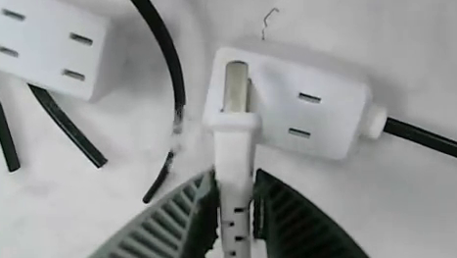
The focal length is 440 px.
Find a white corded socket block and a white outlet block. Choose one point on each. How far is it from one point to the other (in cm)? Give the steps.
White corded socket block: pixel (26, 31), depth ≈ 14.1 cm
White outlet block: pixel (311, 99), depth ≈ 14.0 cm
Difference across the image ≈ 9.3 cm
Depth difference = 14.1 − 14.0 = 0.1 cm
Total distance = √(difference across the image² + depth difference²) = √(9.3² + 0.1²) = 9.3 cm
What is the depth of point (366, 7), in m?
0.14
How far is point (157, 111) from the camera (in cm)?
16.9
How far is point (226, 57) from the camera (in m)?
0.14
